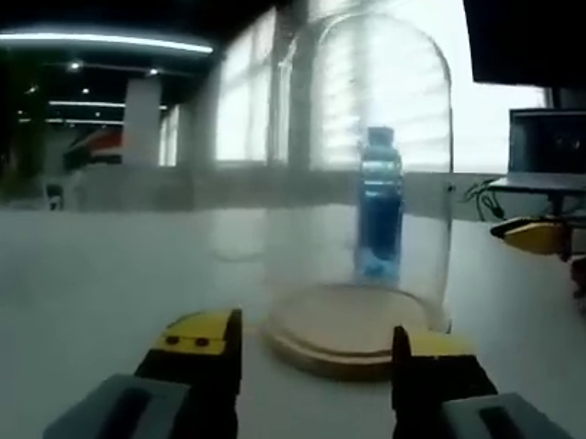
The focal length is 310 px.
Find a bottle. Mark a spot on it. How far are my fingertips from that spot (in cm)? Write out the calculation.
Where the fingertips would meet: pixel (317, 301), depth ~ 12.4 cm
Bottle: pixel (377, 254), depth ~ 23.7 cm
Forward = object depth - fingertip depth = 23.7 - 12.4 = 11.3 cm
Right of the fingertips ~ 4.6 cm
Down from the fingertips ~ 0.5 cm
Straight-line distance = sqrt(forward**2 + right**2 + down**2) = sqrt(11.3**2 + 4.6**2 + 0.5**2) = 12.2 cm
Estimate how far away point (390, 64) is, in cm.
22.0
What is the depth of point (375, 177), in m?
0.233
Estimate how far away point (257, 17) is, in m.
3.505
